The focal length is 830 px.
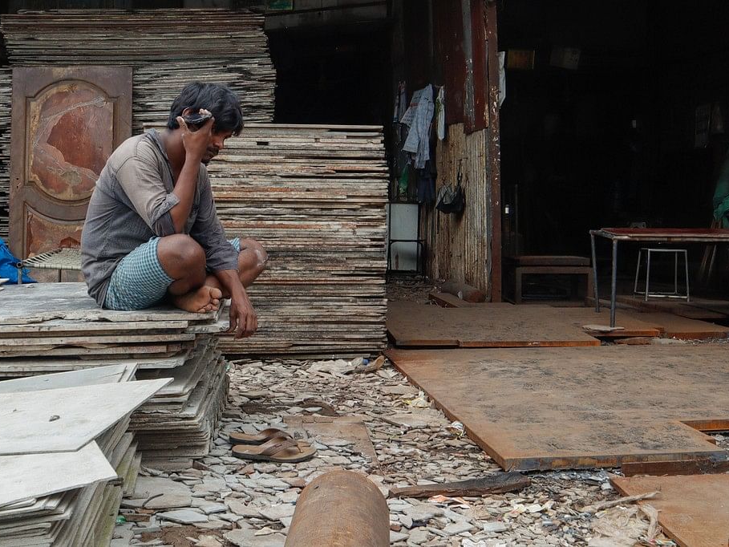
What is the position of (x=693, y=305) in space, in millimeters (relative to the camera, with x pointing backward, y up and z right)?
(-8282, -328, 3321)

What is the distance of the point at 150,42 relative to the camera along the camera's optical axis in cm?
808

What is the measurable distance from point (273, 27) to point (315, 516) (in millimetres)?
10656

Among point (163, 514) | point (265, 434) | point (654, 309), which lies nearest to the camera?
point (163, 514)

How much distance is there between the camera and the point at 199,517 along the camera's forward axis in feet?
9.58

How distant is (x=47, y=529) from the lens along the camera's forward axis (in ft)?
6.45

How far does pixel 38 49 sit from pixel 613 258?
18.7 ft

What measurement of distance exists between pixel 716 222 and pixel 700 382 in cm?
664

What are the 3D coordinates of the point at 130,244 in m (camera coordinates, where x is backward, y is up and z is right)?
(-3.87, 0.14, -1.09)

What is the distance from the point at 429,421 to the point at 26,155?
5191mm

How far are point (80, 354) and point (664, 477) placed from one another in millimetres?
2406

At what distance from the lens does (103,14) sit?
8.03 meters

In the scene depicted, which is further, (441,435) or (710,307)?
(710,307)

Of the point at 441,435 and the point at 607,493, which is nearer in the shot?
the point at 607,493

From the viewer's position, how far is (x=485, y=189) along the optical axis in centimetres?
866

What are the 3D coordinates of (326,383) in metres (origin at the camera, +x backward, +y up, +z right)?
(-5.32, -0.71, -0.25)

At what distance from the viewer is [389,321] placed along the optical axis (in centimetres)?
729

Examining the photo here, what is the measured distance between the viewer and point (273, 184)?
601 cm

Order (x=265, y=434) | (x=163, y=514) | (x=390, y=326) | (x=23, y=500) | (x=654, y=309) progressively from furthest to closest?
(x=654, y=309) → (x=390, y=326) → (x=265, y=434) → (x=163, y=514) → (x=23, y=500)

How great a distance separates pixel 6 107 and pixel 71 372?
212 inches

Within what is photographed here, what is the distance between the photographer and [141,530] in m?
2.80

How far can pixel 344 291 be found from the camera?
19.7 feet

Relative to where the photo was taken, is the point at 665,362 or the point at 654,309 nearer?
the point at 665,362
